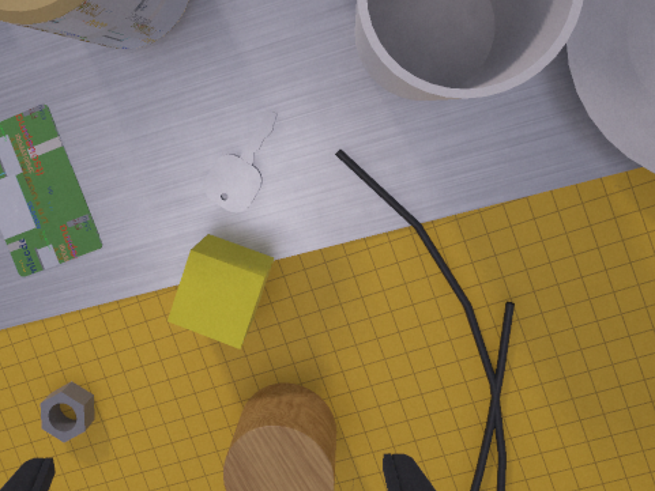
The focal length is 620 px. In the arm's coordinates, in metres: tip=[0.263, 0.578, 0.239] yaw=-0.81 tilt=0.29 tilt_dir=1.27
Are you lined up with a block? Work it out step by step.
Block: at (221, 290)
Where the gripper would land: (298, 244)
Offset right in the image ≈ -0.034 m
Offset up in the image ≈ -0.014 m
Image right, in the arm's axes = (cos(yaw), sin(yaw)) = (cos(-0.81), sin(-0.81)) = (0.689, -0.724)
Image up, in the arm's axes = (-sin(yaw), cos(yaw)) = (0.724, 0.689)
Move = offset right * image right + offset up * image up = -0.034 * (0.689, -0.724) + (-0.014) * (0.724, 0.689) = (-0.034, 0.015) m
New position = tip + move = (0.263, 0.578) + (-0.034, 0.015) = (0.229, 0.593) m
Length of the move = sqrt((-0.034)^2 + 0.015^2) = 0.037 m
Lined up (within 0.02 m)? 0.037 >= 0.02, so no
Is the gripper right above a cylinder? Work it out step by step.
Cylinder: at (282, 459)
Where the gripper would land: (298, 244)
Offset right in the image ≈ -0.004 m
Offset up in the image ≈ -0.093 m
Image right, in the arm's axes = (cos(yaw), sin(yaw)) = (cos(-0.81), sin(-0.81)) = (0.689, -0.724)
Image up, in the arm's axes = (-sin(yaw), cos(yaw)) = (0.724, 0.689)
Move = offset right * image right + offset up * image up = -0.004 * (0.689, -0.724) + (-0.093) * (0.724, 0.689) = (-0.070, -0.061) m
New position = tip + move = (0.263, 0.578) + (-0.070, -0.061) = (0.193, 0.517) m
Length of the move = sqrt((-0.070)^2 + (-0.061)^2) = 0.093 m
Lined up (within 0.02 m)? 0.093 >= 0.02, so no
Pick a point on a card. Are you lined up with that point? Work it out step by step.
Card: at (33, 191)
Where the gripper would land: (298, 244)
Offset right in the image ≈ -0.148 m
Offset up in the image ≈ 0.027 m
Image right, in the arm's axes = (cos(yaw), sin(yaw)) = (cos(-0.81), sin(-0.81)) = (0.689, -0.724)
Image up, in the arm's axes = (-sin(yaw), cos(yaw)) = (0.724, 0.689)
Move = offset right * image right + offset up * image up = -0.148 * (0.689, -0.724) + 0.027 * (0.724, 0.689) = (-0.082, 0.126) m
New position = tip + move = (0.263, 0.578) + (-0.082, 0.126) = (0.181, 0.704) m
Length of the move = sqrt((-0.082)^2 + 0.126^2) = 0.150 m
Lined up (within 0.02 m)? 0.150 >= 0.02, so no
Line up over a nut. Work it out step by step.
Nut: at (59, 420)
Where the gripper would land: (298, 244)
Offset right in the image ≈ -0.137 m
Offset up in the image ≈ -0.103 m
Image right, in the arm's axes = (cos(yaw), sin(yaw)) = (cos(-0.81), sin(-0.81)) = (0.689, -0.724)
Image up, in the arm's axes = (-sin(yaw), cos(yaw)) = (0.724, 0.689)
Move = offset right * image right + offset up * image up = -0.137 * (0.689, -0.724) + (-0.103) * (0.724, 0.689) = (-0.169, 0.028) m
New position = tip + move = (0.263, 0.578) + (-0.169, 0.028) = (0.094, 0.606) m
Length of the move = sqrt((-0.169)^2 + 0.028^2) = 0.171 m
Lined up before the move (within 0.02 m)? 0.171 >= 0.02, so no
